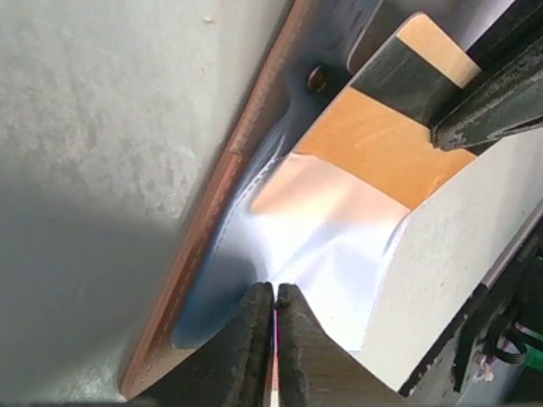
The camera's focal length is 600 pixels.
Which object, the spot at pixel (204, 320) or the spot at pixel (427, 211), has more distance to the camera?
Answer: the spot at pixel (427, 211)
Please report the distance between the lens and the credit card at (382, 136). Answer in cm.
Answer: 14.8 centimeters
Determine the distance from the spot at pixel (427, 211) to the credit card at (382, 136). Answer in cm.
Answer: 10.5 centimeters
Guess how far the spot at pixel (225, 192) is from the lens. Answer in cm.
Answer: 12.8 centimeters
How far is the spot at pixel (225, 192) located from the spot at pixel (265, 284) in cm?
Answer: 2.7 centimeters
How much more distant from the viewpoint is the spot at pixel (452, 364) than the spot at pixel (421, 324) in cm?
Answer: 8.7 centimeters
